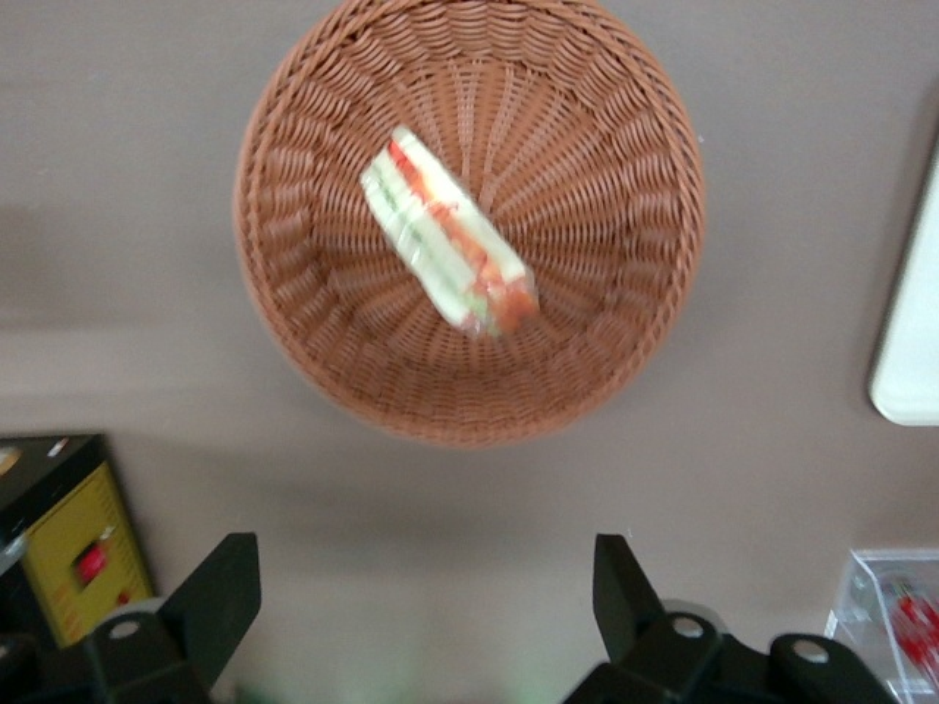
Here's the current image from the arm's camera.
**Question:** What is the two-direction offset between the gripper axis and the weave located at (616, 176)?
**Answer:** Right by 4.3 inches; up by 5.4 inches.

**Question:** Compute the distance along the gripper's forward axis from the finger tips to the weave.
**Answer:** 9.6 inches.

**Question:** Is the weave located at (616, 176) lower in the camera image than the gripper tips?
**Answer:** No.

